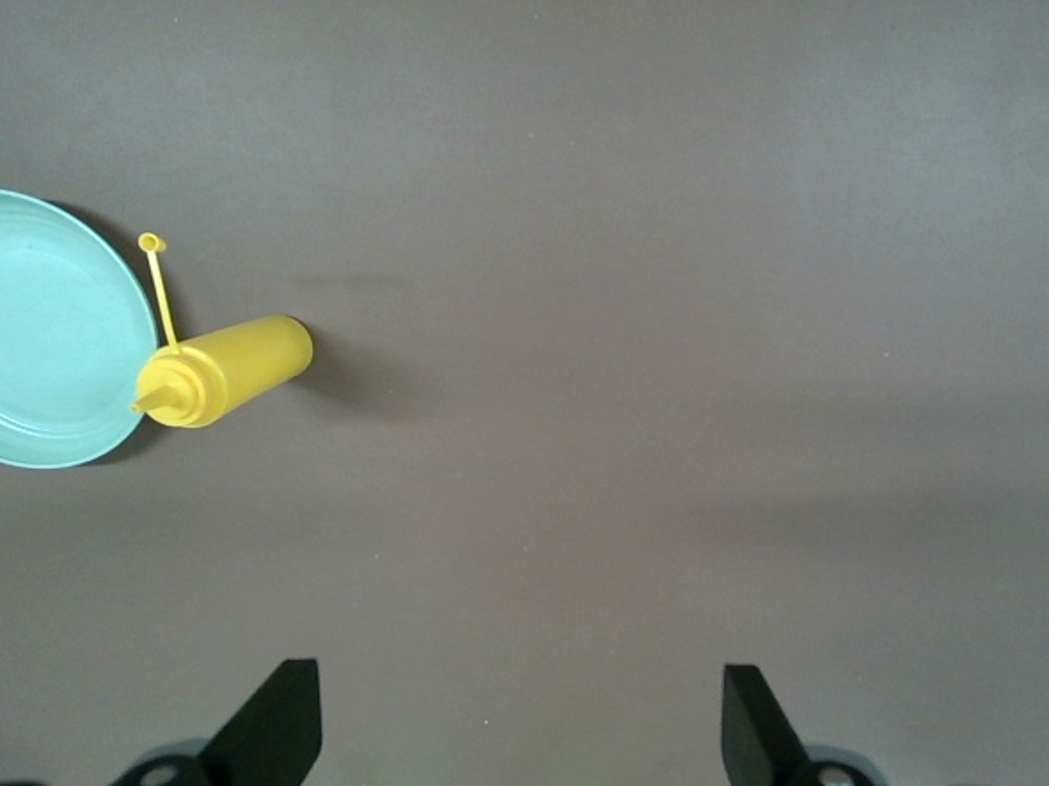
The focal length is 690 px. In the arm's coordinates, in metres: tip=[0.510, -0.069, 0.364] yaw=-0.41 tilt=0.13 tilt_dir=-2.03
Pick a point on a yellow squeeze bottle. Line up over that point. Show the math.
Yellow squeeze bottle: at (196, 380)
Spot straight below the gripper: (555, 391)
Offset right in the picture: about -0.191 m
Offset up in the picture: about 0.036 m
Picture right, in the arm's axes = (cos(yaw), sin(yaw)) = (cos(-0.41), sin(-0.41)) = (0.917, -0.399)
Picture up, in the arm's axes = (-sin(yaw), cos(yaw)) = (0.399, 0.917)
Move = offset right * picture right + offset up * picture up = -0.191 * (0.917, -0.399) + 0.036 * (0.399, 0.917) = (-0.161, 0.109) m
Target = tip + move = (0.510, -0.069) + (-0.161, 0.109) = (0.349, 0.040) m
Length of the move = sqrt((-0.161)^2 + 0.109^2) = 0.194 m
Lined up to begin with (within 0.02 m)? 0.194 >= 0.02, so no
